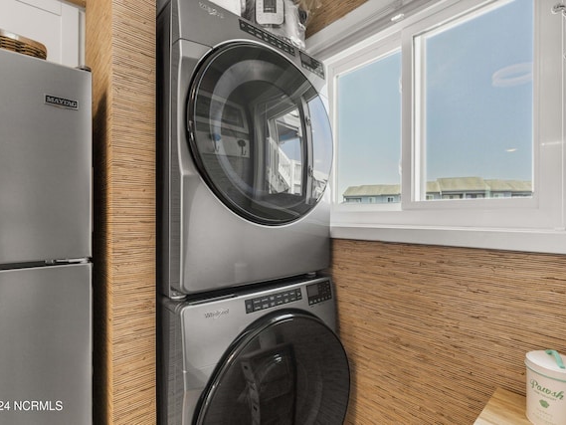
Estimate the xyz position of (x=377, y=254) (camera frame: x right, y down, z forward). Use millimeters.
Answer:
(384, 169, 1230)

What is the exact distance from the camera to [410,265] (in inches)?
44.2

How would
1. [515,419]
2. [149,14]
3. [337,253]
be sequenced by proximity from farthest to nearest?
[337,253] → [149,14] → [515,419]

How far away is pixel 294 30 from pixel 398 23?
0.44 meters

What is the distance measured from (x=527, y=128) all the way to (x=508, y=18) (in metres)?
0.40

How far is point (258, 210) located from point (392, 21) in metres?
0.97

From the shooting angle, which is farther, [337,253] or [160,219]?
[337,253]

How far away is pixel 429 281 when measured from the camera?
3.51 ft

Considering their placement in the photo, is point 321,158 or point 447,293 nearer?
point 447,293

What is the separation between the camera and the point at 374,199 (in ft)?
4.81

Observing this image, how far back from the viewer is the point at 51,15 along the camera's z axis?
4.85 feet

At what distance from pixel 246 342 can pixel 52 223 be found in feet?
2.02

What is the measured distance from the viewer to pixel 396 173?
4.56 ft

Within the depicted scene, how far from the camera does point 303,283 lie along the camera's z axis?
120 cm

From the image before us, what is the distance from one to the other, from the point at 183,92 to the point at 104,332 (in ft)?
2.44

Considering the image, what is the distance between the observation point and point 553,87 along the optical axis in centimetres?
88

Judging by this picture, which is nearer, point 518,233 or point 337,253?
point 518,233

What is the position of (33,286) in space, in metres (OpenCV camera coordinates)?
(-0.62, 0.18, 0.78)

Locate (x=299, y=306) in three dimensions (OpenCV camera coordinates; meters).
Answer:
(0.06, 0.35, 1.15)

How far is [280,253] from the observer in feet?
3.66

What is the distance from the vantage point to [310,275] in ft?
4.35

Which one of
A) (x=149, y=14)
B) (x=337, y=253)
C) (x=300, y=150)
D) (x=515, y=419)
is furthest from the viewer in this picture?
(x=337, y=253)

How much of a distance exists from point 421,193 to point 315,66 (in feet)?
2.30
